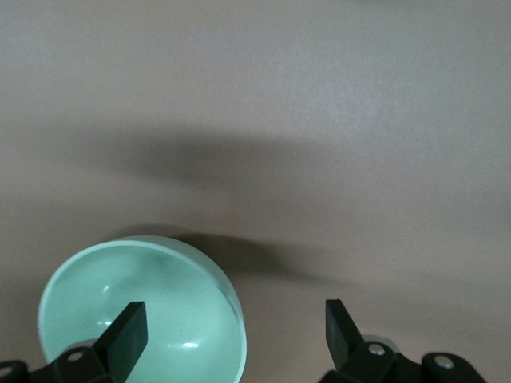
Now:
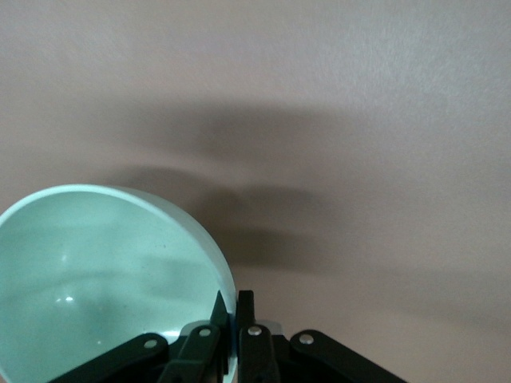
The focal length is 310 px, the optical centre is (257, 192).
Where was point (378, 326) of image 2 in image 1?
[284, 318]
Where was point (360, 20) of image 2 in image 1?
[255, 44]
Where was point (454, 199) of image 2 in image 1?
[340, 199]
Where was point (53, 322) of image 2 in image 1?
out of view
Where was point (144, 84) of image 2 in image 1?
[66, 89]
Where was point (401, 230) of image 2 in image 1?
[298, 227]
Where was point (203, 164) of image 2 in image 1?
[120, 166]
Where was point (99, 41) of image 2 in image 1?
[21, 47]
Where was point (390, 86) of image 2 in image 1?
[282, 101]
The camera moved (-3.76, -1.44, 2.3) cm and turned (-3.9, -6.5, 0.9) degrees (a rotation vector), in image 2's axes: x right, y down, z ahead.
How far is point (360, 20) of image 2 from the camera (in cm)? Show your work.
Same point in image 1: (255, 44)
Lens distortion: small
With the camera's turn undone = (255, 44) rotated by (3.9, 6.5, -0.9) degrees = (288, 16)
Parallax in x = 288 - 360 = -72 px
Pixels from centre = 288 - 257 = 31 px
Depth = (focal length × move right - pixels from centre × move ahead) / parallax = (310 × (-3.76) - 31 × 2.3) / (-72) = (-1165.6 - 71.3) / (-72) = -1236.9 / (-72) = 17.2 cm
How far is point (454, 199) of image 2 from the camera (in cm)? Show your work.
Same point in image 1: (340, 199)
Lens distortion: small
With the camera's turn undone = (340, 199) rotated by (3.9, 6.5, -0.9) degrees = (379, 176)
Parallax in x = 379 - 454 = -75 px
Pixels from centre = 379 - 257 = 122 px
Depth = (focal length × move right - pixels from centre × move ahead) / parallax = (310 × (-3.76) - 122 × 2.3) / (-75) = (-1165.6 - 280.6) / (-75) = -1446.2 / (-75) = 19.3 cm
